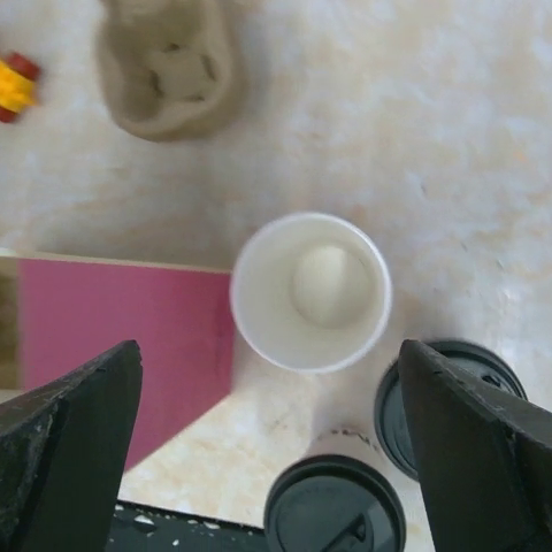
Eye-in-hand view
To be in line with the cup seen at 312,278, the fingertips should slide 3cm to the right.
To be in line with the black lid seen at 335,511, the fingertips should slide 4cm to the right.
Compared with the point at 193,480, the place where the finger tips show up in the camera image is higher.
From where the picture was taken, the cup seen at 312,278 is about 42cm away.
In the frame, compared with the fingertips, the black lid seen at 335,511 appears lower.
